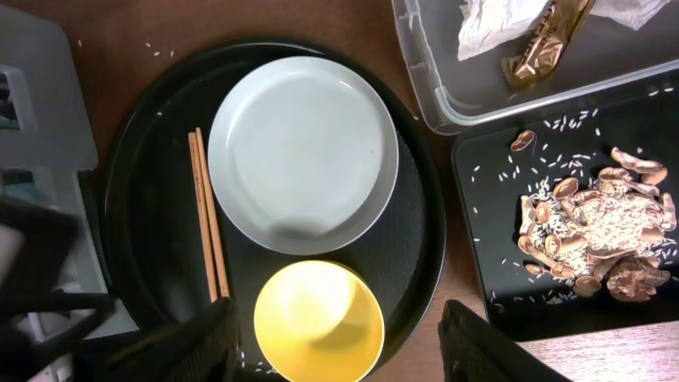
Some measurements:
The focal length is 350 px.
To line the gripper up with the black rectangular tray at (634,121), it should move 10.0 inches right and 0.1 inches up.
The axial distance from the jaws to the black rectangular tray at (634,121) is 8.7 inches.
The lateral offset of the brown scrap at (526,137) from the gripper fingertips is 6.6 inches right.
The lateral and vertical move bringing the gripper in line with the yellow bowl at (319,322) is 0.7 inches left and 7.7 inches down.
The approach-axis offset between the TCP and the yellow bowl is 7.5 inches.
